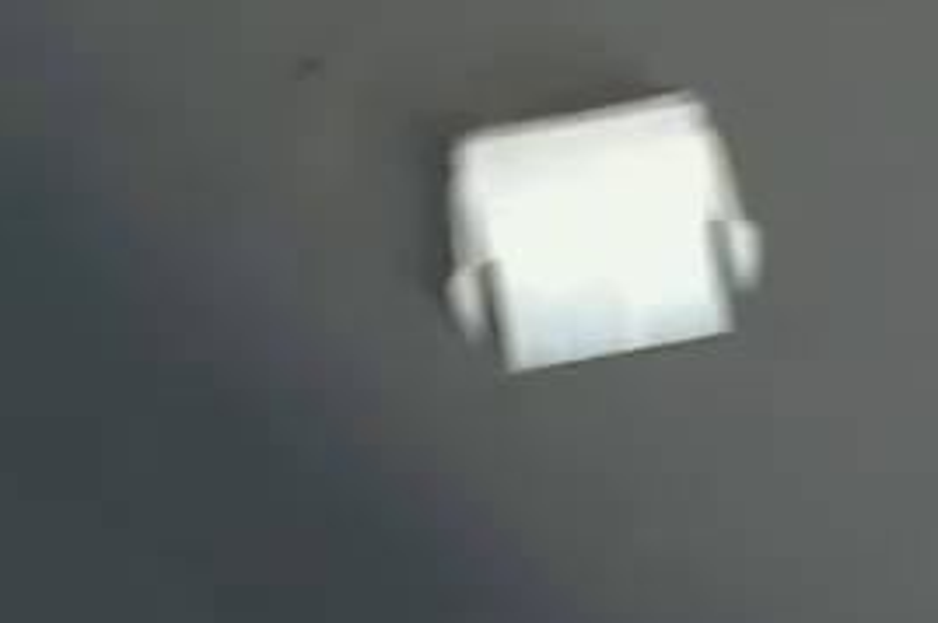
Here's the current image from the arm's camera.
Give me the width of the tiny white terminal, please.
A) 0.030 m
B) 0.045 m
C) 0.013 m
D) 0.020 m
A
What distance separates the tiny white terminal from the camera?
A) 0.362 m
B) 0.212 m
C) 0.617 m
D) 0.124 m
B
